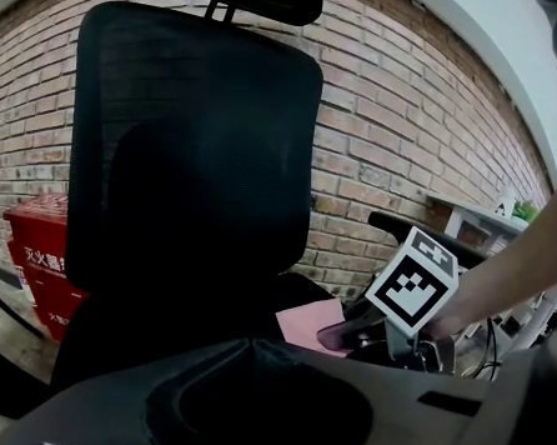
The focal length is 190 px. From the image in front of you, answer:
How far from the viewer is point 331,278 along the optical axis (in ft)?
2.120

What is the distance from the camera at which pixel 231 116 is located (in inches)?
12.63

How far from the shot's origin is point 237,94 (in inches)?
12.83

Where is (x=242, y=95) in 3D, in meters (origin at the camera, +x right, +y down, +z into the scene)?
(-0.060, -0.247, 0.331)

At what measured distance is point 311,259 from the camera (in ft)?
2.004

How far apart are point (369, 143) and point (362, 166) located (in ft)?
0.240

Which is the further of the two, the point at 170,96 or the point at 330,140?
the point at 330,140

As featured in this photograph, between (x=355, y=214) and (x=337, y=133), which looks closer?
(x=337, y=133)

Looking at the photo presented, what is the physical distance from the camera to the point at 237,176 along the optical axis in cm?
33.3

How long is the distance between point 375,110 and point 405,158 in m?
0.182

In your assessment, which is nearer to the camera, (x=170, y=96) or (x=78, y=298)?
(x=170, y=96)

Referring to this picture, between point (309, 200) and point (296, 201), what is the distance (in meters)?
0.032

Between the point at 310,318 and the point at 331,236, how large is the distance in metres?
0.362

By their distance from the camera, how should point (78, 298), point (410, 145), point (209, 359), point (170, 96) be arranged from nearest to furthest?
point (209, 359) < point (170, 96) < point (78, 298) < point (410, 145)

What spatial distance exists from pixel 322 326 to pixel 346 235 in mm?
396

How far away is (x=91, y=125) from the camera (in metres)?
0.186

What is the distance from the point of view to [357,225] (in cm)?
60.6

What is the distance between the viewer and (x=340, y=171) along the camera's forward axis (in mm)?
546

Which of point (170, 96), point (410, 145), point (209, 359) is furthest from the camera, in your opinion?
point (410, 145)

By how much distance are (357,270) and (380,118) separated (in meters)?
0.503

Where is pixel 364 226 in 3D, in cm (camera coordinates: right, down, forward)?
(28.2, 1.0, 61.1)

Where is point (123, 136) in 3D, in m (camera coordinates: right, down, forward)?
(-0.231, -0.142, 0.222)

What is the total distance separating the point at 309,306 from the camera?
0.283 metres
